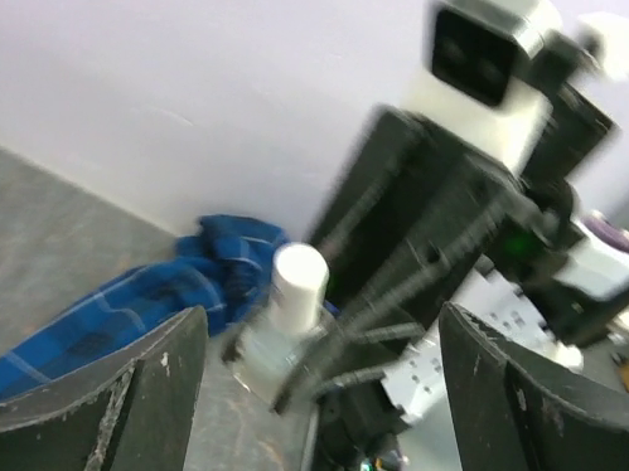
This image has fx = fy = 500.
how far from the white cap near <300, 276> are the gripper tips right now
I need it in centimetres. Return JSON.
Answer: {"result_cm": 1.4}
